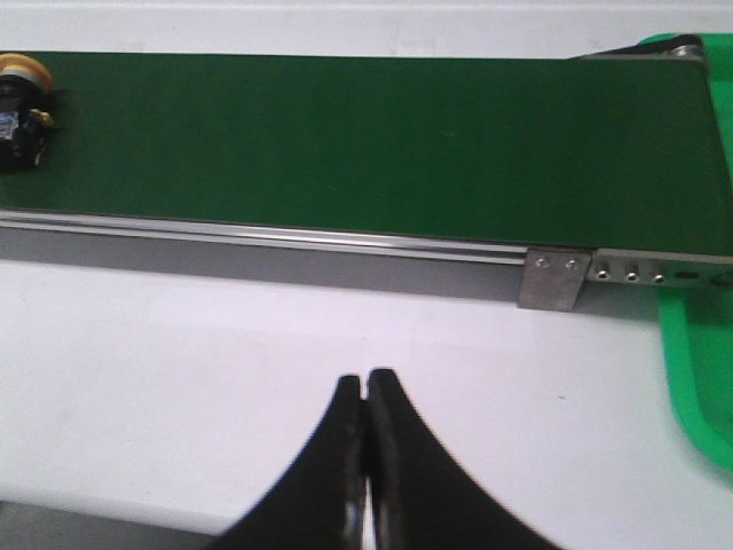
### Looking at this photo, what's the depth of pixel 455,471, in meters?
The estimated depth of pixel 455,471 from the camera is 0.077 m.

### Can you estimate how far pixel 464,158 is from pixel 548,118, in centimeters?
A string stretched from pixel 548,118 to pixel 464,158 would measure 6.0 cm.

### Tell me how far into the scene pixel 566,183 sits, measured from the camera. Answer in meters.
Seen from the camera, pixel 566,183 lies at a depth of 0.328 m.

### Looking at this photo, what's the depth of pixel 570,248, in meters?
The depth of pixel 570,248 is 0.307 m.

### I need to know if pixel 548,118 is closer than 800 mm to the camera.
yep

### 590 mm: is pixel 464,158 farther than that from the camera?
nope

